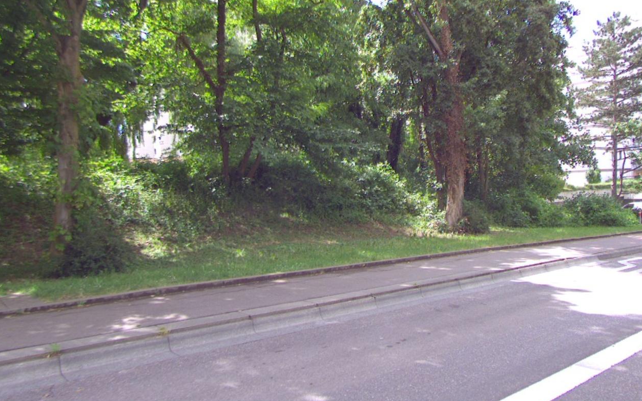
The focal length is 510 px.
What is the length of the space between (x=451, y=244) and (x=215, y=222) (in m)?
6.03

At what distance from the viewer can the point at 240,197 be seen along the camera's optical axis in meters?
15.6

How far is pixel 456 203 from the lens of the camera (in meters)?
16.9

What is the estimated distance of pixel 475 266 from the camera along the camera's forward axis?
31.2 feet

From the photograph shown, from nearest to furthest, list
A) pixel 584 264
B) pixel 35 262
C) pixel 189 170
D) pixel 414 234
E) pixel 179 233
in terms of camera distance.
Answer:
1. pixel 35 262
2. pixel 584 264
3. pixel 179 233
4. pixel 414 234
5. pixel 189 170

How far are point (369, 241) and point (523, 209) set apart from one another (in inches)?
540

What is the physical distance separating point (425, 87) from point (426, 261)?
9334 mm

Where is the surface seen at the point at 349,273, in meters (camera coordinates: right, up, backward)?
(0.49, -1.20, -8.68)

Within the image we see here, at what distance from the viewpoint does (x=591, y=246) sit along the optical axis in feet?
43.8

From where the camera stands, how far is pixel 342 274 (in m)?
8.56

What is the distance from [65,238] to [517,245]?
34.4ft

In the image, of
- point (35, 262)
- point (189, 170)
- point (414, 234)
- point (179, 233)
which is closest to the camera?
point (35, 262)

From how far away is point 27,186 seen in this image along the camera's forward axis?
12.8 m

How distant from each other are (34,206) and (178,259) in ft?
13.0

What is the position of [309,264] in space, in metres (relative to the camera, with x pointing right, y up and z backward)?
(-0.21, -1.10, -9.15)

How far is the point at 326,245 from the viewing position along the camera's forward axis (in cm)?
1264

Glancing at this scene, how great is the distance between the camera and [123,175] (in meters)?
13.5

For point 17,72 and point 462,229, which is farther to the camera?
point 462,229

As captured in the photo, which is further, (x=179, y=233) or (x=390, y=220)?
(x=390, y=220)

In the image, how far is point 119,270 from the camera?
30.4 feet

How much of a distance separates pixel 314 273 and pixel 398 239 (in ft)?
18.2

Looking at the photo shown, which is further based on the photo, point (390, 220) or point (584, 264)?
point (390, 220)

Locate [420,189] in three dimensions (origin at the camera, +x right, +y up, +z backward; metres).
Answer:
(4.12, 0.42, -21.05)
